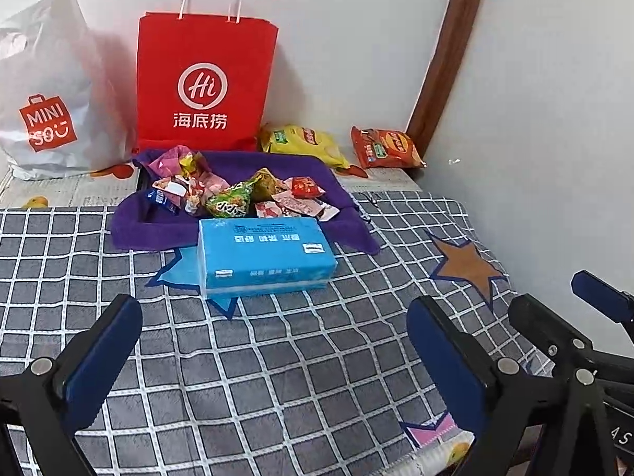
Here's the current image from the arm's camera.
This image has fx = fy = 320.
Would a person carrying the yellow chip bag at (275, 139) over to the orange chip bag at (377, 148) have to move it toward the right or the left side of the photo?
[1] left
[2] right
[2]

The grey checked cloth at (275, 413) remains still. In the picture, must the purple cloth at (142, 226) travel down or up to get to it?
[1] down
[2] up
[1]

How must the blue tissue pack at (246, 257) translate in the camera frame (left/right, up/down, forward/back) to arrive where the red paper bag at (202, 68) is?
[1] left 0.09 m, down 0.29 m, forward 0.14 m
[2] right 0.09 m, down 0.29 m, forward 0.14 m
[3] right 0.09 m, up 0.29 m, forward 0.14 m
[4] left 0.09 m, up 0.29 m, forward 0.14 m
[4]

